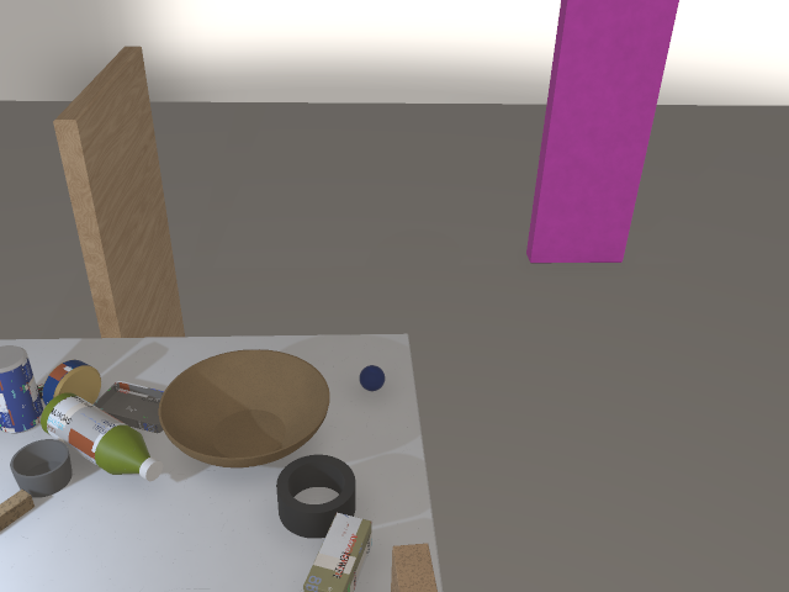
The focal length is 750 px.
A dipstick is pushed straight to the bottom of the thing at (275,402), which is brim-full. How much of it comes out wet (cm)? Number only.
6.8
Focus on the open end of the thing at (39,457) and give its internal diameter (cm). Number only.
6.8
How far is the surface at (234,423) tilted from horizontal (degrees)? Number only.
0
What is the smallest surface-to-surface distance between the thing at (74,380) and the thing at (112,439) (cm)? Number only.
0.8
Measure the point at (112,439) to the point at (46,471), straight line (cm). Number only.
12.1
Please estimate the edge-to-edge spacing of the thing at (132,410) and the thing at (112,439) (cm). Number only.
1.3
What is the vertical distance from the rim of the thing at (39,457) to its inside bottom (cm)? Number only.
3.7
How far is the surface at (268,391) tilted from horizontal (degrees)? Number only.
36
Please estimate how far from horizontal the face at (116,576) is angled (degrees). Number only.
0
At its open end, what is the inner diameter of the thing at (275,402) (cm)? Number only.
24.2
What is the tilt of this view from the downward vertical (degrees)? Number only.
58
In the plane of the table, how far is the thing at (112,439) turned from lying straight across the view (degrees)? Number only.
34
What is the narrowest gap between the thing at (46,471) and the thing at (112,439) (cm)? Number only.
0.7
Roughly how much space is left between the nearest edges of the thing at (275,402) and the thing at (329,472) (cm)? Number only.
1.2
